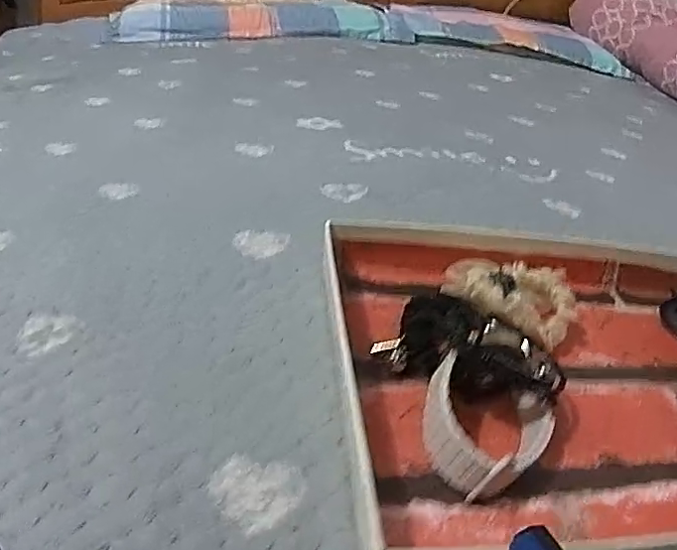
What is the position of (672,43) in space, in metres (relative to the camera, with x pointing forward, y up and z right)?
(1.309, 0.605, 0.851)

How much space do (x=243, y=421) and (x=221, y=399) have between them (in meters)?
0.02

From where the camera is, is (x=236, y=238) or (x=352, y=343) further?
(x=236, y=238)

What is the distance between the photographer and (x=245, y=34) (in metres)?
1.28

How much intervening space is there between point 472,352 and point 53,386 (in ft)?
0.65

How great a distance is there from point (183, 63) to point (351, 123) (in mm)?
455

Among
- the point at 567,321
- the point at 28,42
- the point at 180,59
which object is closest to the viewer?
the point at 567,321

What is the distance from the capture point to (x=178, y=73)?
940 millimetres

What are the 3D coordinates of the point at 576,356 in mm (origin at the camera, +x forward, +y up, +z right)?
(337, -43, 139)

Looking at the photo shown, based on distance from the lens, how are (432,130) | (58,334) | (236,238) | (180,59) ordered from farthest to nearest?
(180,59), (432,130), (236,238), (58,334)

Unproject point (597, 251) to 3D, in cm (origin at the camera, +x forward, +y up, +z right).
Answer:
(40.4, 2.1, 18.1)

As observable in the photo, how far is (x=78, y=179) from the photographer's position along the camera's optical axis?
0.52m

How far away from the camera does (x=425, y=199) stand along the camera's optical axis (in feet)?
1.72

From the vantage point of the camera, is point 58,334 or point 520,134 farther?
point 520,134

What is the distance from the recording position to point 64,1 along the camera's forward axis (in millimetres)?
1536

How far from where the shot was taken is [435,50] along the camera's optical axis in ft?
4.31

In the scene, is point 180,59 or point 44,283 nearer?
point 44,283

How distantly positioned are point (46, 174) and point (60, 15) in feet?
4.36

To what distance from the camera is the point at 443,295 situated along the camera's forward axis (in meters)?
0.34

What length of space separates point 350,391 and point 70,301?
195mm

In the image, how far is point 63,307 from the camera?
13.22 inches

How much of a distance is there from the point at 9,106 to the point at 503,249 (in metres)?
0.69

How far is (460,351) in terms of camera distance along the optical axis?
0.27 meters
